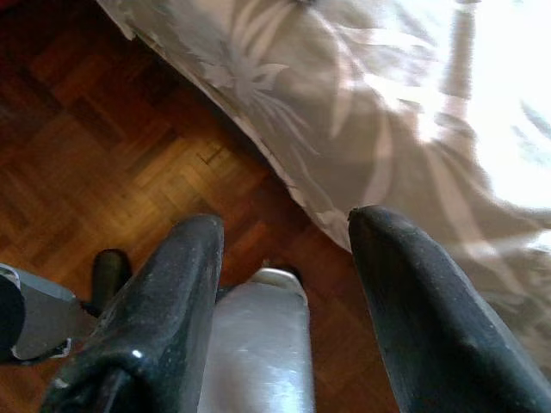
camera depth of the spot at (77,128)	0.689 m.
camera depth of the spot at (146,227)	0.680 m.
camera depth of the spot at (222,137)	0.693 m.
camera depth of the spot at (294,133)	0.354 m.
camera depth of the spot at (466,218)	0.281 m.
